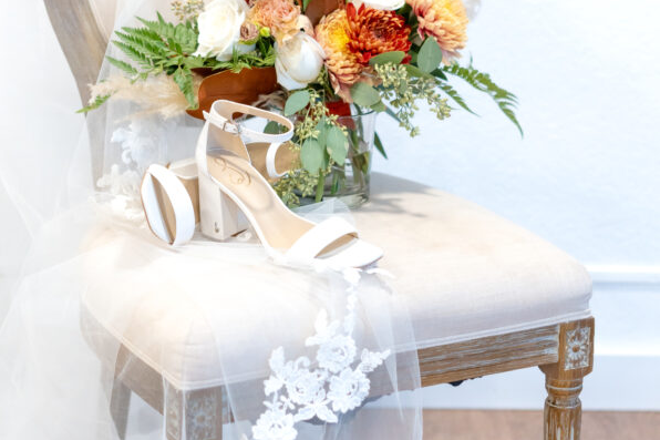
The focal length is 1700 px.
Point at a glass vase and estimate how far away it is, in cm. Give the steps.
Position in the image: (354, 161)
Edge pixels: (344, 203), (363, 111)
Span in the image = sqrt((363 - 344)^2 + (203 - 111)^2) = 94 px
Physical span: about 11.3 cm
Distance = focal length * physical span / span in the image = 1700 * 11.3 / 94 = 204.4 cm
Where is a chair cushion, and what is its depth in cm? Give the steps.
Position in the image: (421, 263)
Edge pixels: (91, 310), (577, 263)
Span in the image = sqrt((577 - 91)^2 + (310 - 263)^2) = 488 px
Physical span: about 54.7 cm
Distance = focal length * physical span / span in the image = 1700 * 54.7 / 488 = 190.6 cm
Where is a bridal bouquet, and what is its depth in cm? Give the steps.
Position in the image: (316, 42)
Edge pixels: (94, 87), (465, 24)
Span in the image = sqrt((465 - 94)^2 + (87 - 24)^2) = 376 px
Physical span: about 43.3 cm
Distance = focal length * physical span / span in the image = 1700 * 43.3 / 376 = 195.8 cm
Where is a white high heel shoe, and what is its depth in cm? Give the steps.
Position in the image: (263, 200)
Edge pixels: (200, 136), (362, 268)
Span in the image = sqrt((362 - 200)^2 + (268 - 136)^2) = 209 px
Physical span: about 23.5 cm
Distance = focal length * physical span / span in the image = 1700 * 23.5 / 209 = 191.1 cm
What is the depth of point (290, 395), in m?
1.797
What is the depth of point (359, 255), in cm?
185.9
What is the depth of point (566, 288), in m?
1.944
